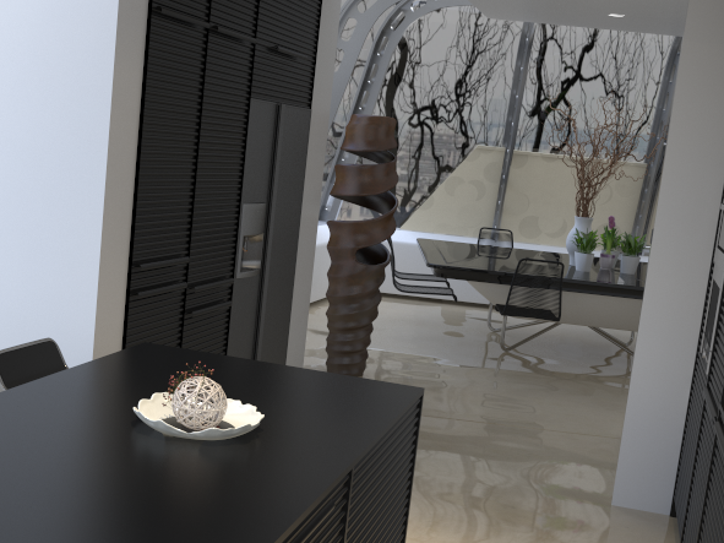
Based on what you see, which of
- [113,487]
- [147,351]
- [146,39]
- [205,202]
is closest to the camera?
[113,487]

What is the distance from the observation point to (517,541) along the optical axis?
472 cm

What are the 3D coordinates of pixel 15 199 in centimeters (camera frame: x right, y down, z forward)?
(-142, -30, 439)

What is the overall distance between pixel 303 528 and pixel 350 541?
525 mm

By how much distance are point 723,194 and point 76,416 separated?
3.47 metres

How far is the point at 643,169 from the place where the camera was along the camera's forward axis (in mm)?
12006

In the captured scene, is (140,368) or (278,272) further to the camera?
(278,272)

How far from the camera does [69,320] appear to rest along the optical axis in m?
4.37

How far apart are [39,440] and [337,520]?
28.8 inches

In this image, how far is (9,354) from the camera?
135 inches

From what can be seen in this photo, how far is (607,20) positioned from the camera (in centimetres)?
971

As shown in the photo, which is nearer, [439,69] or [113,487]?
[113,487]

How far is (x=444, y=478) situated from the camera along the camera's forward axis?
5.51 meters

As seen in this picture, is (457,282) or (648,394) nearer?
(648,394)

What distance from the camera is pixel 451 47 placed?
38.2 ft

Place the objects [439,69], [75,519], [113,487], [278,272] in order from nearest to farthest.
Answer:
[75,519] < [113,487] < [278,272] < [439,69]

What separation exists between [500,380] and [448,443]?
6.64ft

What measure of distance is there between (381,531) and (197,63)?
260 cm

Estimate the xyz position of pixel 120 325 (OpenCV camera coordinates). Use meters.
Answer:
(-1.03, 0.23, 4.56)

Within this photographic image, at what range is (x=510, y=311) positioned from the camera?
28.3ft

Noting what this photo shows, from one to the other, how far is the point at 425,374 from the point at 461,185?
4.48 m

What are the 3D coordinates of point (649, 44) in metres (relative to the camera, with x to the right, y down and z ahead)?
(2.95, -2.32, 11.50)

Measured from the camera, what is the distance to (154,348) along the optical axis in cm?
370
